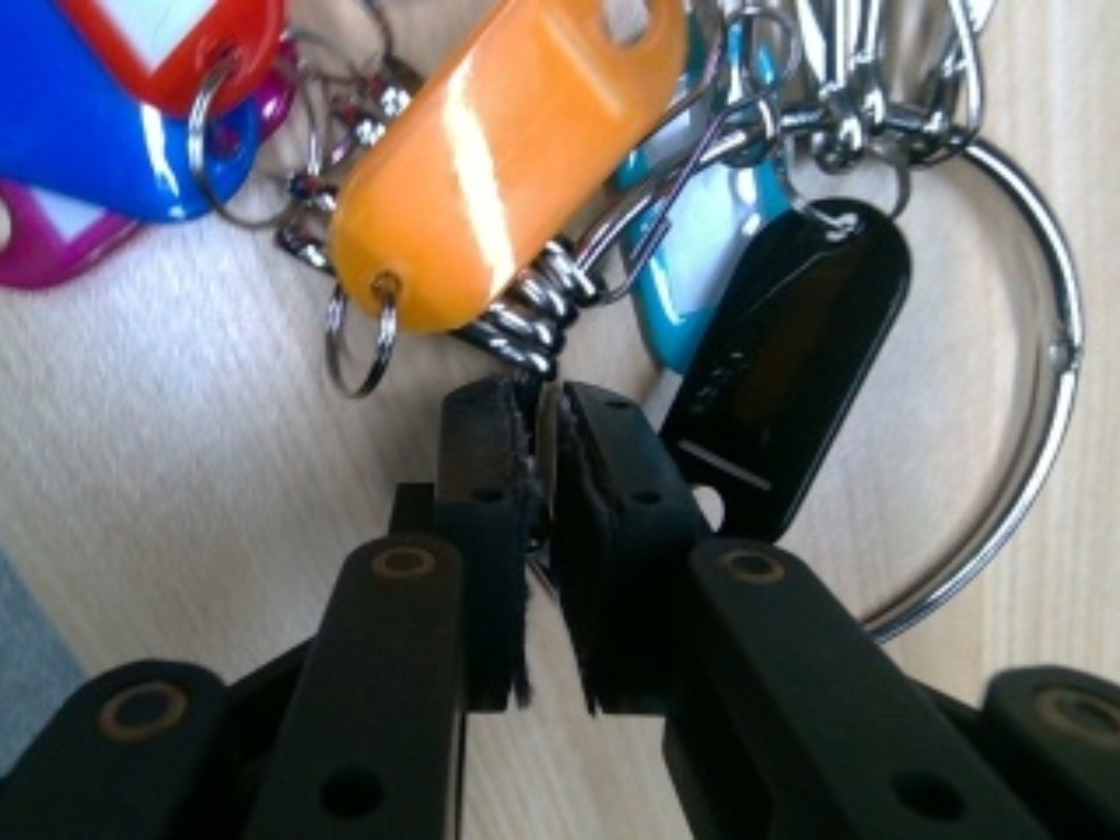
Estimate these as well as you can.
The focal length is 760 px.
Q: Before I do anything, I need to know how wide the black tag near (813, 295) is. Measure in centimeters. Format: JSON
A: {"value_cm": 2.1}
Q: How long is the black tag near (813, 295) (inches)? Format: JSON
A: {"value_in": 1.7}
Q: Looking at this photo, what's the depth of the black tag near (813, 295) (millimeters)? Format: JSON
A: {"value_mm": 102}
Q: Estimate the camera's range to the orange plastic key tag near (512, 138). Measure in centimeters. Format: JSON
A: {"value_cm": 8.5}
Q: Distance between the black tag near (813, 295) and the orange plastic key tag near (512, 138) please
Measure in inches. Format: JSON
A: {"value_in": 1.8}
